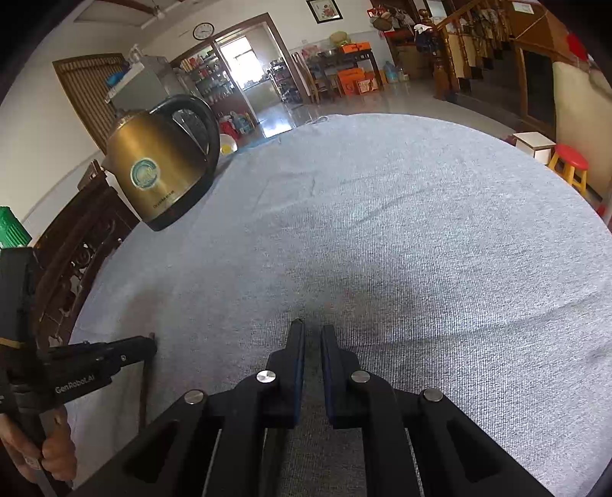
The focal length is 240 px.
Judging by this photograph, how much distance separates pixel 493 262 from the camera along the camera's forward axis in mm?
115

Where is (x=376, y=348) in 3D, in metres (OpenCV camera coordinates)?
(0.035, 0.042, 0.117)

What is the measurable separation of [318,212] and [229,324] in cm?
12.1

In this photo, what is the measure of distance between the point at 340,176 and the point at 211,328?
0.19 metres

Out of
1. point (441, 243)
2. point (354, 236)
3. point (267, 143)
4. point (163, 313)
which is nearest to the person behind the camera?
point (441, 243)

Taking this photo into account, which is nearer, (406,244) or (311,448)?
(311,448)

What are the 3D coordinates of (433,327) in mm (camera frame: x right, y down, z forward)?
(66, 31, 111)

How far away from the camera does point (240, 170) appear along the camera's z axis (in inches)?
14.16

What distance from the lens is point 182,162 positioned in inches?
12.50

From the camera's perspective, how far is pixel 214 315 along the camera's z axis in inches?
6.88

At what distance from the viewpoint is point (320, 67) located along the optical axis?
2586mm

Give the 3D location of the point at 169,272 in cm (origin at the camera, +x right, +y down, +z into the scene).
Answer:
(-16.8, 0.3, 24.6)

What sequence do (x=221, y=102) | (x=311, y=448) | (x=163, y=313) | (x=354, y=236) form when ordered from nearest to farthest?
(x=311, y=448)
(x=354, y=236)
(x=163, y=313)
(x=221, y=102)

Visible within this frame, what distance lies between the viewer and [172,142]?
0.29 metres

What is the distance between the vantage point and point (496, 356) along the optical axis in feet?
0.28

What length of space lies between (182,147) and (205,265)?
245 mm

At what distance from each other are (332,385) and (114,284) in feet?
1.41

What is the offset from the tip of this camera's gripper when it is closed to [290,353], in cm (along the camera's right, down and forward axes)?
(-0.9, -0.1, -3.6)

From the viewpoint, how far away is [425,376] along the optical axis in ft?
0.32

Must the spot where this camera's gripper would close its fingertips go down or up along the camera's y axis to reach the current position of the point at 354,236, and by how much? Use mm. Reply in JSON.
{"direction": "up", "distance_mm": 61}

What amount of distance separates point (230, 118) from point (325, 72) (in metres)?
1.71

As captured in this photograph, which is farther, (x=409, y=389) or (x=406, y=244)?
(x=406, y=244)

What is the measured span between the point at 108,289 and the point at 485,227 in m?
0.54

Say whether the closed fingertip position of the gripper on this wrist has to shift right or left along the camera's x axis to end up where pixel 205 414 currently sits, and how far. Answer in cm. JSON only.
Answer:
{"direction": "left", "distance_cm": 3.4}

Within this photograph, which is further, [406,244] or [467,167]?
[467,167]

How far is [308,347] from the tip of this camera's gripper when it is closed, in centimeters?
0.8

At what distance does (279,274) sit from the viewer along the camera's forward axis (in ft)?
0.58
